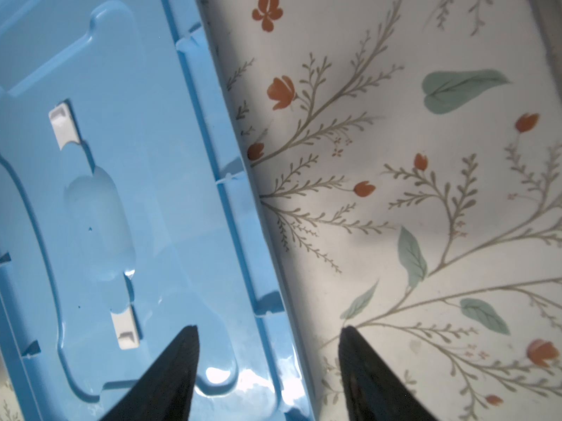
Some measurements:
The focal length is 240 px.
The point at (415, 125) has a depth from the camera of 11.5 centimeters.
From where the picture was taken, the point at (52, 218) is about 17.0 centimeters away.
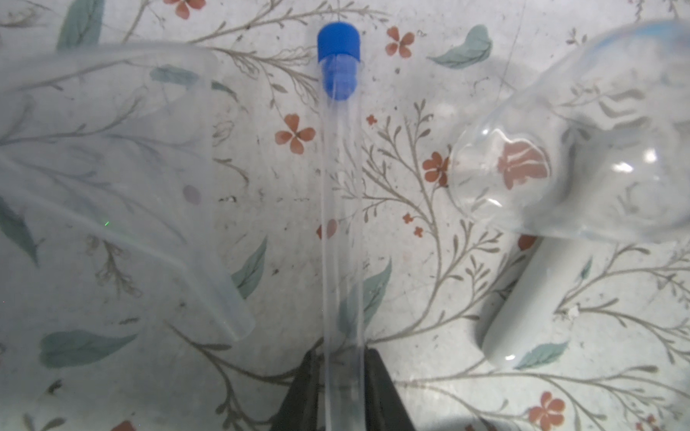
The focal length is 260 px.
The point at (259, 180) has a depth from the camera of 9.8 centimeters.
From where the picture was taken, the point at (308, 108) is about 10.1 centimeters away.
